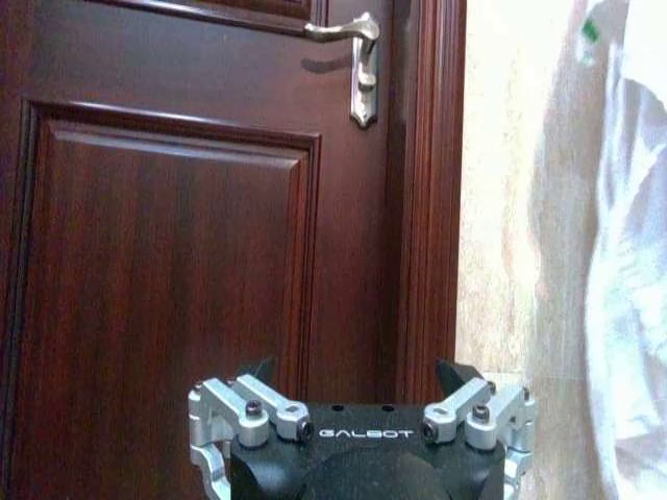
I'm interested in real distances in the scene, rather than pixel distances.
The spot at pixel x=544, y=157 and the spot at pixel x=266, y=295 sit about forty-five centimetres from each other.
Between the spot at pixel x=571, y=73 and the spot at pixel x=131, y=173, the distance is sixty-eight centimetres.
The spot at pixel x=369, y=322 lies at a distance from the spot at pixel x=52, y=404 of about forty-eight centimetres.
The distance from the camera to the spot at pixel x=10, y=233 is forty-nine centimetres.
The picture puts the spot at pixel x=266, y=295 at a depth of fifty-four centimetres.
In camera coordinates, the spot at pixel x=571, y=73 has a depth of fifty-two centimetres.
